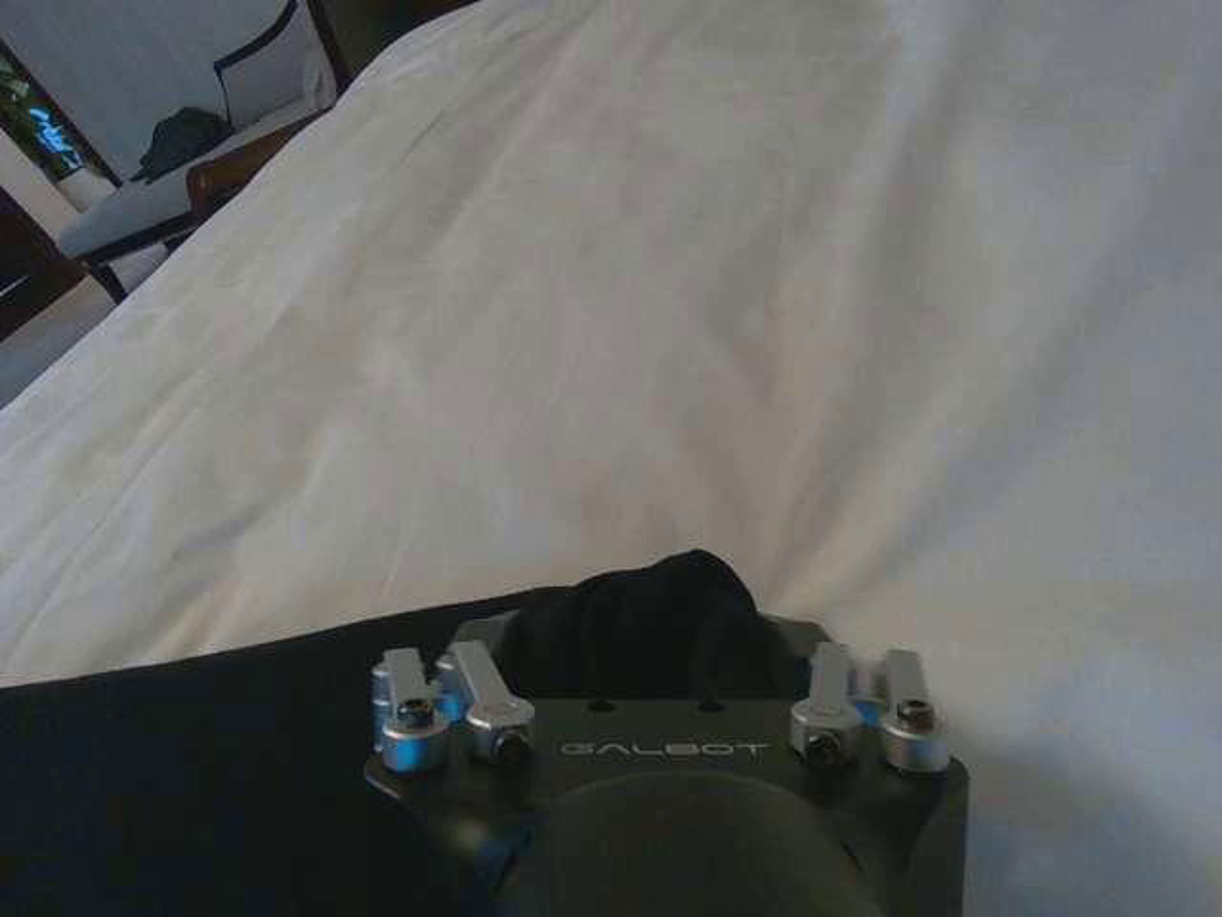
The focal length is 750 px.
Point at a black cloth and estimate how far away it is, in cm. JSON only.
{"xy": [193, 784], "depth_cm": 22.8}
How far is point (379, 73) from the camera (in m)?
1.094
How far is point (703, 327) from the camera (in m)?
0.289
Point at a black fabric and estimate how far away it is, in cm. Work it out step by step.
Pixel: (193, 132)
Edges: (139, 161), (219, 116)
Size in the image = √((219 − 139)² + (161 − 116)²) = 92 px
Actual size ≈ 40.3 cm
Depth = focal length × actual size / size in the image = 750 × 40.3 / 92 = 328.5 cm
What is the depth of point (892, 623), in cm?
18.4
